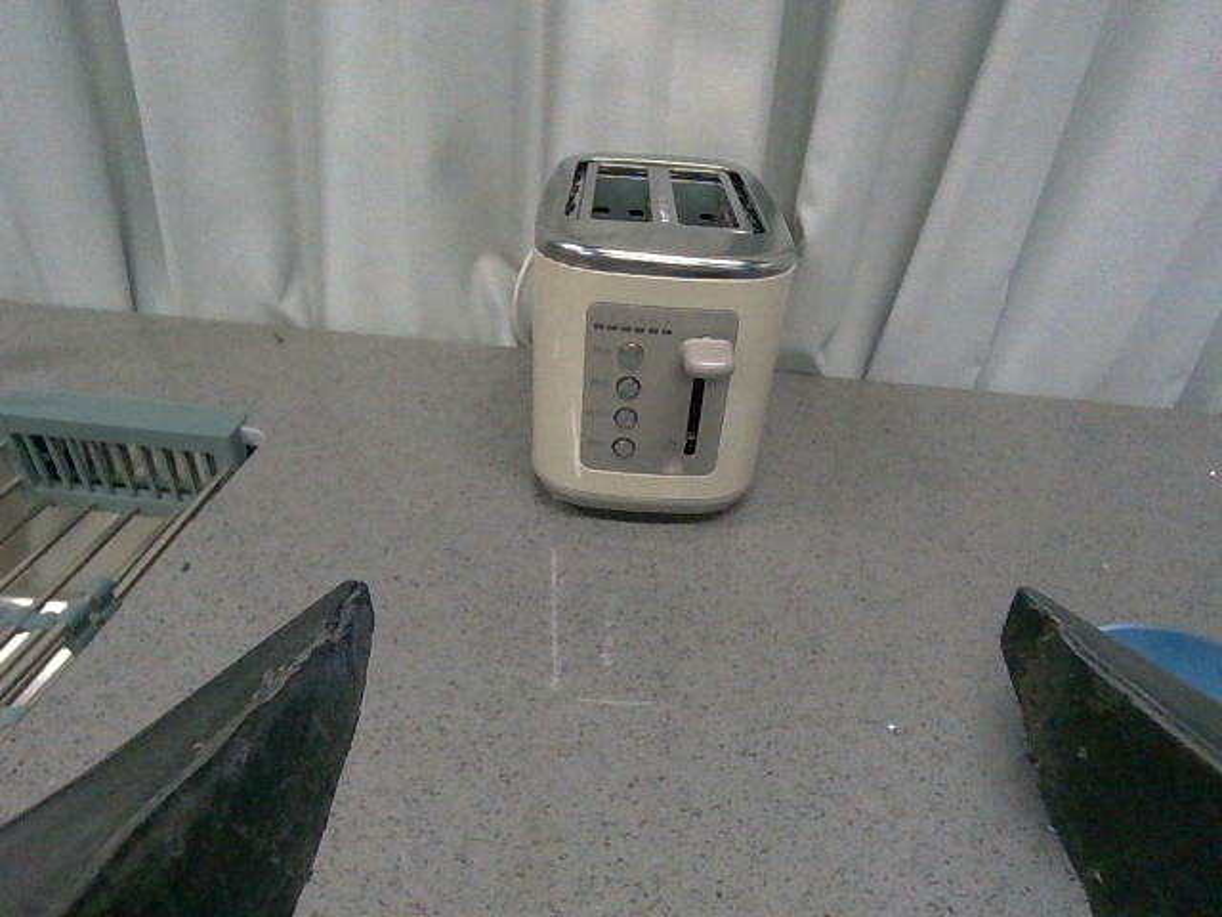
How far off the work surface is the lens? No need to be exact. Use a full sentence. The camera is 31 cm above the work surface.
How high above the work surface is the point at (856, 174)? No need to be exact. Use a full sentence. Relative to the work surface, the height of the point at (856, 174) is 19 cm.
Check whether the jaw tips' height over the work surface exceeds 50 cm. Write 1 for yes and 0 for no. 0.
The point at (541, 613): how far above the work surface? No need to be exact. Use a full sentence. Measured up from the work surface, the point at (541, 613) is at 0 cm.
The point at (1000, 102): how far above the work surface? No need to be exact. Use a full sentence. The point at (1000, 102) is 25 cm above the work surface.
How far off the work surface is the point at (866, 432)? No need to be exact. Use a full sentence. Relative to the work surface, the height of the point at (866, 432) is 0 cm.
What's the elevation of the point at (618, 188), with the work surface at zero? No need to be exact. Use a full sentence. The point at (618, 188) is 18 cm above the work surface.
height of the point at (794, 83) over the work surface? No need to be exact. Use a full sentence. The point at (794, 83) is 25 cm above the work surface.
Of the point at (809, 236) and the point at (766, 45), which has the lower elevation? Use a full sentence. Of the point at (809, 236) and the point at (766, 45), the point at (809, 236) is lower.
